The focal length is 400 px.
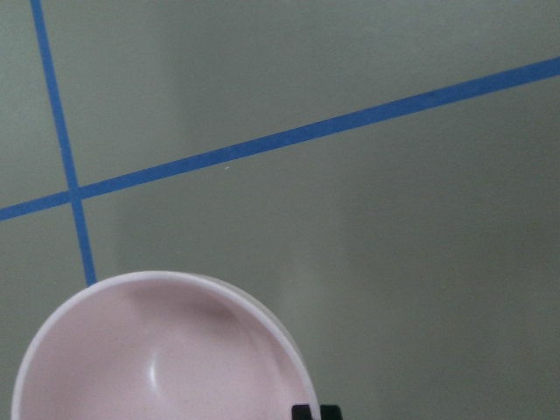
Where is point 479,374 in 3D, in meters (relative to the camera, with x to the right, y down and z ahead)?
(0.121, 0.100, 0.243)

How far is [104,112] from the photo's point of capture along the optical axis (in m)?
0.309

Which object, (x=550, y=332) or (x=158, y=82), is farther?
(x=158, y=82)

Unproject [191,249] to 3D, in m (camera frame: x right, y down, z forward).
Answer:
(-0.064, 0.030, 0.292)

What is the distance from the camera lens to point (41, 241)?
12.92 inches

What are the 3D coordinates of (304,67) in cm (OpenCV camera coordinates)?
(1.6, -9.3, 26.7)

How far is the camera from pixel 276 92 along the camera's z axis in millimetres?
272

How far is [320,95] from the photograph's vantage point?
0.867 feet

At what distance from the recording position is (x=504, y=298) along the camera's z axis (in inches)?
9.39

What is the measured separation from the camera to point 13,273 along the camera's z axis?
0.337 metres

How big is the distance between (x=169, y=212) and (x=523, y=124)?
23.6cm

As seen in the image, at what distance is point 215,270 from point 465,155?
18.0cm

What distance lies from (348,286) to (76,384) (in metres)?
0.161

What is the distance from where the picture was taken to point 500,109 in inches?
9.29

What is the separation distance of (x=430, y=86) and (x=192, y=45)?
16.4 cm

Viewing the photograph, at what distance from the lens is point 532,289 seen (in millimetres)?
234

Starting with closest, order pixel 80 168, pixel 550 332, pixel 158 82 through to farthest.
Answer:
1. pixel 550 332
2. pixel 158 82
3. pixel 80 168

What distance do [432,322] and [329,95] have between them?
0.516ft

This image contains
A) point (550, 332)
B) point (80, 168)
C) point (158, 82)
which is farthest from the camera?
point (80, 168)

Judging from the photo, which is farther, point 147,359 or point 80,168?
point 80,168

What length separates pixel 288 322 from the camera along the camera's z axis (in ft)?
0.897

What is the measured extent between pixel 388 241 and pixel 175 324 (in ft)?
0.449

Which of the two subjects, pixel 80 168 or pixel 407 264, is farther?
pixel 80 168
